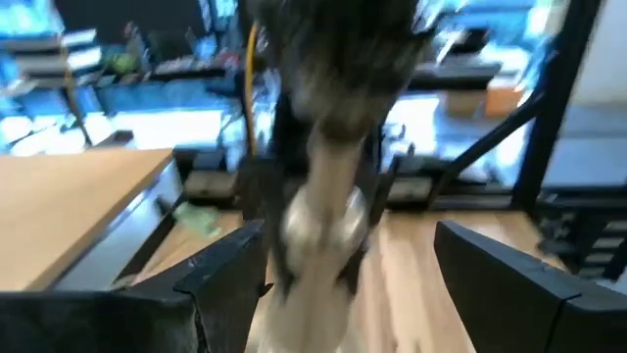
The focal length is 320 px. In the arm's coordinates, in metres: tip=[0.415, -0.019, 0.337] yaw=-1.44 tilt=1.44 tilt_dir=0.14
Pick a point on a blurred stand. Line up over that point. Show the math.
Blurred stand: pixel (323, 221)
Going straight down, the gripper lands: below the picture
Offset right in the picture ≈ -0.009 m
Offset up in the picture ≈ 0.050 m
Picture right, in the arm's axes = (cos(yaw), sin(yaw)) = (cos(-1.44), sin(-1.44)) = (0.130, -0.991)
Picture up, in the arm's axes = (-sin(yaw), cos(yaw)) = (0.991, 0.130)
Move = offset right × picture right + offset up × picture up = -0.009 × (0.130, -0.991) + 0.050 × (0.991, 0.130) = (0.048, 0.015) m
Target = tip + move = (0.415, -0.019) + (0.048, 0.015) = (0.463, -0.004) m
Length of the move = √(0.048² + 0.015²) = 0.050 m
Lined up to begin with (within 0.02 m)? 0.050 ≥ 0.02, so no
